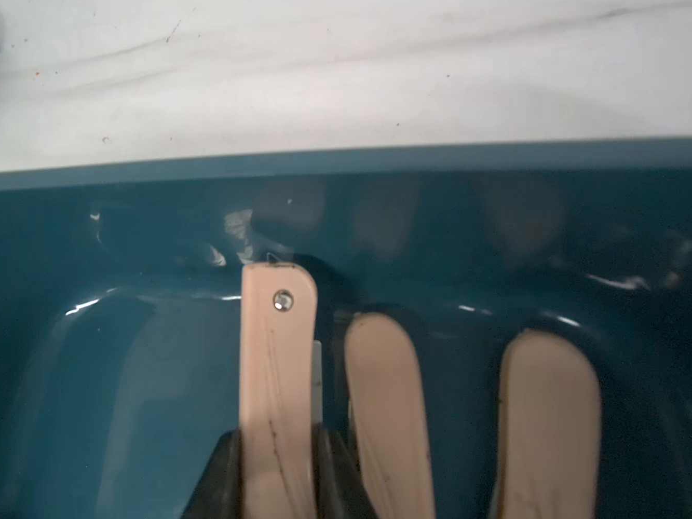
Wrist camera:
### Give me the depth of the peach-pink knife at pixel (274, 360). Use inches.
around 3.8 inches

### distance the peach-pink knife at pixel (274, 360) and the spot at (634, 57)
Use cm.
around 17.1 centimetres

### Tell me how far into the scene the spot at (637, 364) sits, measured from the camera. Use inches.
around 4.4 inches

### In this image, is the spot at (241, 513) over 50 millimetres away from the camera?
yes

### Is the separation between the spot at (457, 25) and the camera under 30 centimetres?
yes

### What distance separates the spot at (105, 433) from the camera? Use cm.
around 11.5 centimetres

